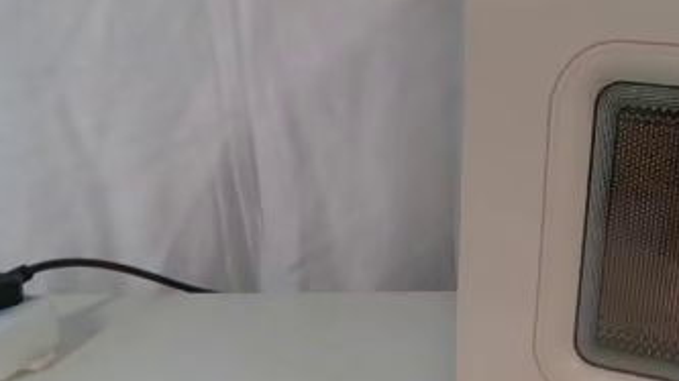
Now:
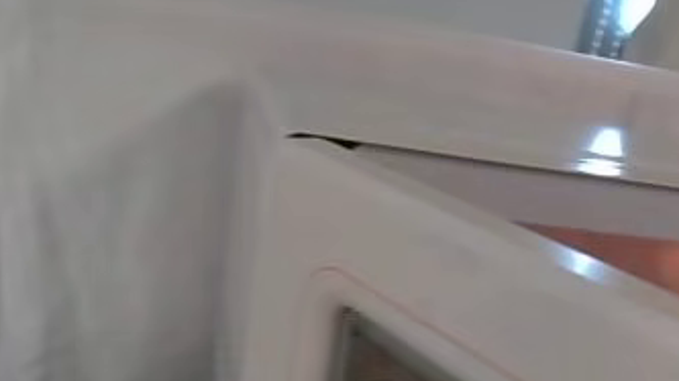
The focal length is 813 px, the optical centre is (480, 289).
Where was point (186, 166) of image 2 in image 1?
[416, 60]
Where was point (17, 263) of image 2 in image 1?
[273, 169]
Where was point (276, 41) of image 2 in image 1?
out of view
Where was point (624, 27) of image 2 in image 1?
out of view
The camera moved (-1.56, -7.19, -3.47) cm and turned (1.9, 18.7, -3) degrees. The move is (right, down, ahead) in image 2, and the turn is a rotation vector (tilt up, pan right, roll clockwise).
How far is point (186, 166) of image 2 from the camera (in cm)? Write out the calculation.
Same point in image 1: (416, 60)
Lens distortion: small
Corrected for the turn = (416, 60) rotated by (-1.9, -18.7, 3) degrees = (147, 61)
Parallax in y = 61 - 166 = -105 px
Pixels from centre = 61 - 289 = -228 px
Depth = (focal length * move down - pixels from centre * move ahead) / parallax = (813 * (-7.19) - (-228) * (-3.47)) / (-105) = (-5845.47 - 791.16) / (-105) = -6636.63 / (-105) = 63.2 cm
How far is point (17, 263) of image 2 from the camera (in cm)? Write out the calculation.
Same point in image 1: (273, 169)
Lens distortion: small
Corrected for the turn = (273, 169) rotated by (-1.9, -18.7, 3) degrees = (-38, 161)
Parallax in y = 161 - 263 = -102 px
Pixels from centre = 161 - 289 = -128 px
Depth = (focal length * move down - pixels from centre * move ahead) / parallax = (813 * (-7.19) - (-128) * (-3.47)) / (-102) = (-5845.47 - 444.16) / (-102) = -6289.63 / (-102) = 61.7 cm
